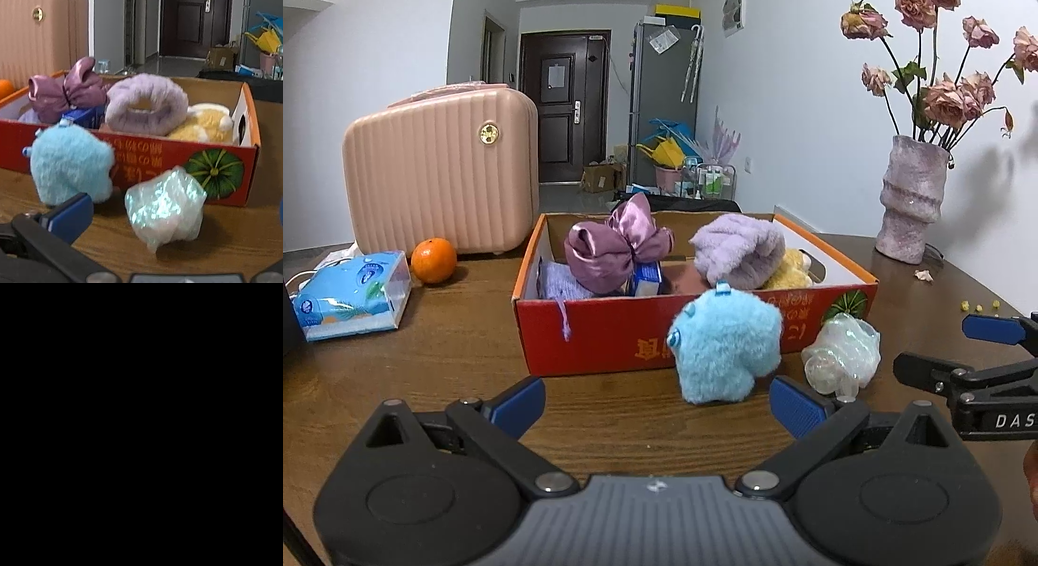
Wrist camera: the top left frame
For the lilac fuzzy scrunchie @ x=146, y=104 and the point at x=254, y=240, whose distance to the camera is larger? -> the lilac fuzzy scrunchie @ x=146, y=104
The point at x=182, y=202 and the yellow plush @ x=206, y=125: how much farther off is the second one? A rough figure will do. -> around 12 centimetres
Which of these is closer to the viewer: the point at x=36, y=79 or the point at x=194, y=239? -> the point at x=194, y=239
